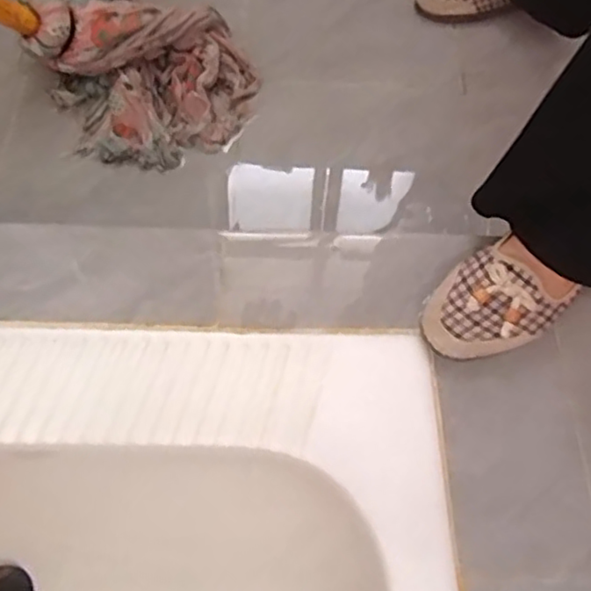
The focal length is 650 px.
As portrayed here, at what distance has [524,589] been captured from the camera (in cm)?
48.8

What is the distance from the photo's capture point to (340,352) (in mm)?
566

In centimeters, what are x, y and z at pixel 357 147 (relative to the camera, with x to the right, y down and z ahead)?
(8.0, -19.0, 81.6)

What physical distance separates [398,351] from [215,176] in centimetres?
33.8

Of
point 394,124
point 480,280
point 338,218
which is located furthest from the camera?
point 394,124

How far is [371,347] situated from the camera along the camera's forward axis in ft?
1.862

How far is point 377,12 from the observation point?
94.3cm

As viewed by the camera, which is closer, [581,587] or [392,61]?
[581,587]

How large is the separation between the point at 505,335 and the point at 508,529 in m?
0.150

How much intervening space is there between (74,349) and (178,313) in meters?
0.093

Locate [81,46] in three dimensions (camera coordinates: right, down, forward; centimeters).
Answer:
(-26.3, -30.7, 77.8)

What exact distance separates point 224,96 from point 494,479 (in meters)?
0.574

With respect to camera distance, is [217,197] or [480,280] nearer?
[480,280]

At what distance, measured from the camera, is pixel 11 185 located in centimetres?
78.1

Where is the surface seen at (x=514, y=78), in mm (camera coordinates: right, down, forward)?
(302, -300, 874)

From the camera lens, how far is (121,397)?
54.0 centimetres

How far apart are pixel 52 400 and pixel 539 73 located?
743mm

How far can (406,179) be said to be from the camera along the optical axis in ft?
2.588

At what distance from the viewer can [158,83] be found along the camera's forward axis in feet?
2.718

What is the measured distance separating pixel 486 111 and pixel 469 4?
0.178m

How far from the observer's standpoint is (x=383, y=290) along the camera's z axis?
59.3cm

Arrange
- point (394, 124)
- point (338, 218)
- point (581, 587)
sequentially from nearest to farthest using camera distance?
point (581, 587)
point (338, 218)
point (394, 124)

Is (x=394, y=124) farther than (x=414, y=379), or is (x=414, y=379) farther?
(x=394, y=124)
